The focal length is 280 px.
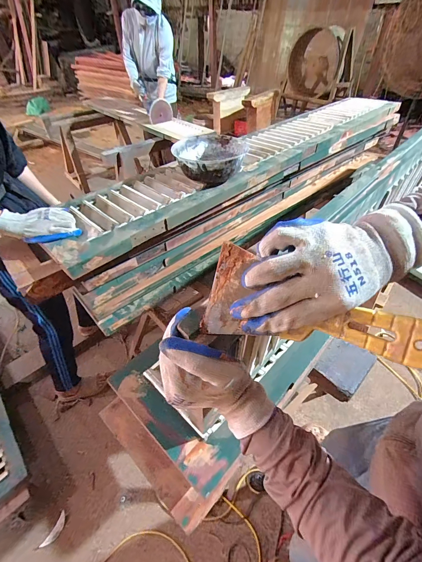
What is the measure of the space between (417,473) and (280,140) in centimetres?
103.0

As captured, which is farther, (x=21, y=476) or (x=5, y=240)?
(x=21, y=476)

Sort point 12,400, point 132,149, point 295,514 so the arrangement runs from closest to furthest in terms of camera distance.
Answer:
1. point 295,514
2. point 12,400
3. point 132,149

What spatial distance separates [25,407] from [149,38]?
7.763 feet

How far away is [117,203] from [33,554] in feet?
4.126

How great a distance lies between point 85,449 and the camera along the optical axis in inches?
46.94

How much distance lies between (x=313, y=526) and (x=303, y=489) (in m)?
0.028

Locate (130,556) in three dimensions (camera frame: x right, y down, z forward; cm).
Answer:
(-27.7, 95.1, 95.2)

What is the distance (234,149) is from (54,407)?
140.3cm

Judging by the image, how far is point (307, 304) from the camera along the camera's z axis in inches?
9.03

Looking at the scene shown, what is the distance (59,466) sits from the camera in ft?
3.725

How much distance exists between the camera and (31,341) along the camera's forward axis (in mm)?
1525

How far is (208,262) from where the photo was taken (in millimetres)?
956

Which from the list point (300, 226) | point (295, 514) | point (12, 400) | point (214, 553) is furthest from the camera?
point (12, 400)

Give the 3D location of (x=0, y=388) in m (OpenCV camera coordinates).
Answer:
(-0.951, 0.487, 1.244)

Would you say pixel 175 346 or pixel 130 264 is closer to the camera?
pixel 175 346

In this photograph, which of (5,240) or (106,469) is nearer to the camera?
(5,240)

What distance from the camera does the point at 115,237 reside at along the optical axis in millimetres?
612

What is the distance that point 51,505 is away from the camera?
1061 mm

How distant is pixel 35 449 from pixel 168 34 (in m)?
2.572

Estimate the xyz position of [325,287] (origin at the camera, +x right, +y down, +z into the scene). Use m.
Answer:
(0.092, 0.005, 0.221)

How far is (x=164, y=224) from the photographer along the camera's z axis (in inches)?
26.28

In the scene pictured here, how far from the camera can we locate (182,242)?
875 mm
